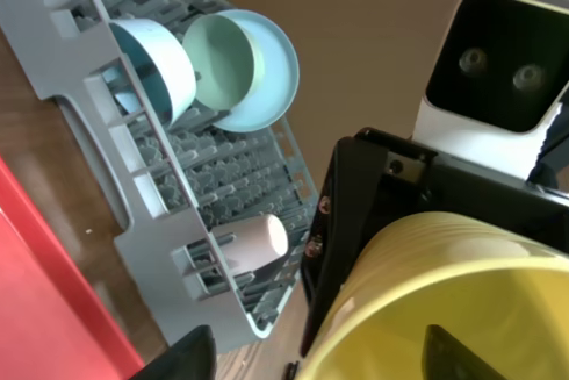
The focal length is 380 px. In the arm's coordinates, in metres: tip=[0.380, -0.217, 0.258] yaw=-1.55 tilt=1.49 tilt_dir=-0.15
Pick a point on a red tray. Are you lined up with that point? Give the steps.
Red tray: at (44, 355)
Where the gripper would land if it went straight down: left of the picture
Error right in the picture ≈ 0.064 m
Error up in the picture ≈ 0.105 m
Picture right, in the arm's axes = (cos(yaw), sin(yaw)) = (cos(-1.55), sin(-1.55)) = (0.021, -1.000)
Picture up, in the arm's axes = (-sin(yaw), cos(yaw)) = (1.000, 0.021)
Move = error right × picture right + error up × picture up = 0.064 × (0.021, -1.000) + 0.105 × (1.000, 0.021) = (0.106, -0.062) m
New position = tip + move = (0.380, -0.217) + (0.106, -0.062) = (0.486, -0.279) m
Distance to move = √(0.106² + (-0.062)²) = 0.123 m
Lined up (within 0.02 m)? 0.123 ≥ 0.02, so no
